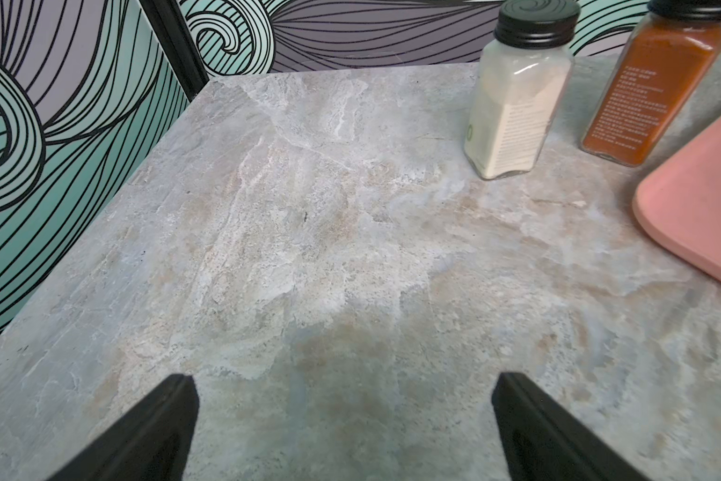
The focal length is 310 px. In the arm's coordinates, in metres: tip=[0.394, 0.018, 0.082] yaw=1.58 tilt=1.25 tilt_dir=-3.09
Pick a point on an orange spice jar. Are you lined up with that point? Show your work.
Orange spice jar: pixel (673, 70)
Spot straight below the gripper: (365, 440)
Error right in the picture ≈ 0.196 m
Error up in the picture ≈ 0.154 m
Picture right, in the arm's axes = (cos(yaw), sin(yaw)) = (cos(1.58), sin(1.58)) = (-0.009, 1.000)
Picture up, in the arm's axes = (-sin(yaw), cos(yaw)) = (-1.000, -0.009)
Move = error right * picture right + error up * picture up = 0.196 * (-0.009, 1.000) + 0.154 * (-1.000, -0.009) = (-0.156, 0.195) m
Goal = tip + move = (0.394, 0.018) + (-0.156, 0.195) = (0.238, 0.213) m
Length of the move = sqrt((-0.156)^2 + 0.195^2) = 0.250 m
Lined up (within 0.02 m)? 0.250 >= 0.02, so no
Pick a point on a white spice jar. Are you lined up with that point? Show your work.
White spice jar: pixel (515, 92)
Spot straight below the gripper: (365, 440)
Error right in the picture ≈ 0.106 m
Error up in the picture ≈ 0.152 m
Picture right, in the arm's axes = (cos(yaw), sin(yaw)) = (cos(1.58), sin(1.58)) = (-0.009, 1.000)
Picture up, in the arm's axes = (-sin(yaw), cos(yaw)) = (-1.000, -0.009)
Move = error right * picture right + error up * picture up = 0.106 * (-0.009, 1.000) + 0.152 * (-1.000, -0.009) = (-0.153, 0.105) m
Goal = tip + move = (0.394, 0.018) + (-0.153, 0.105) = (0.241, 0.123) m
Length of the move = sqrt((-0.153)^2 + 0.105^2) = 0.186 m
Lined up (within 0.02 m)? 0.186 >= 0.02, so no
